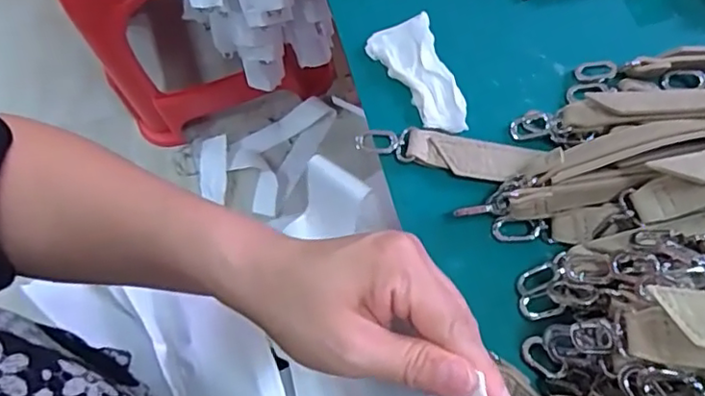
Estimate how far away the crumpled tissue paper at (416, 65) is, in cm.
42.0
